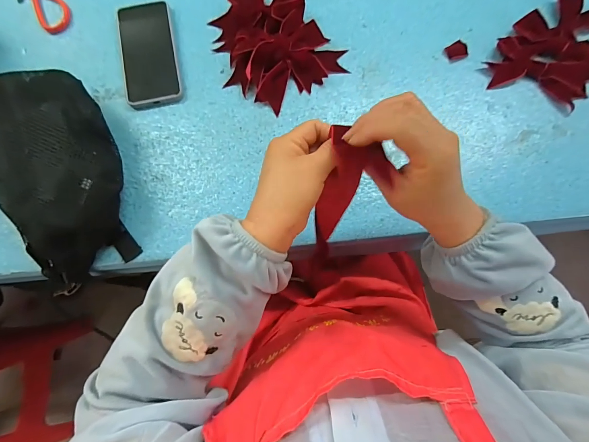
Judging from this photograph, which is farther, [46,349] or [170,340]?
[46,349]

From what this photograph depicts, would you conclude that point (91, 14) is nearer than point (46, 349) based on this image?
Yes

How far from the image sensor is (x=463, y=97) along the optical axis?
0.44 metres

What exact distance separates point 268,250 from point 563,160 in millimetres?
428

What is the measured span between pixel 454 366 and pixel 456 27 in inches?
18.81

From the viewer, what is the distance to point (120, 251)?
1.335ft

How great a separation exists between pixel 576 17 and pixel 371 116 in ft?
1.55

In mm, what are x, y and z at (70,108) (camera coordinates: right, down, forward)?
(-254, -127, 368)

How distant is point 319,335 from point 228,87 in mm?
357

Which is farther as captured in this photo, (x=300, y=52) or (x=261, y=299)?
(x=300, y=52)

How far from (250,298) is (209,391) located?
0.378 feet

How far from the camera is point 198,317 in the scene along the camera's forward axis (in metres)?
0.26

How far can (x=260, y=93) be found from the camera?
0.44 m

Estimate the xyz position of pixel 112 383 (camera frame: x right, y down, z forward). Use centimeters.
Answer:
(-15.3, 13.7, 27.0)

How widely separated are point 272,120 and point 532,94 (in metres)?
0.37

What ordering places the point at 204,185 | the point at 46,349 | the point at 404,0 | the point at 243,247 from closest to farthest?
the point at 243,247 → the point at 204,185 → the point at 404,0 → the point at 46,349

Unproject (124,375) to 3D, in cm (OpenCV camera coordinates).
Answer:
(-14.2, 12.9, 26.9)

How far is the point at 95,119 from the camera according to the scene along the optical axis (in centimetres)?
38.9

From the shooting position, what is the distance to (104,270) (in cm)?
41.2

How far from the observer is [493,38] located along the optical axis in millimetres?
455

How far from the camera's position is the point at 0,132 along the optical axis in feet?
1.15

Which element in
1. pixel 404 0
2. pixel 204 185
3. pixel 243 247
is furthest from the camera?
pixel 404 0

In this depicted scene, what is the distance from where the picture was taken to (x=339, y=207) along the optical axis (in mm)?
316
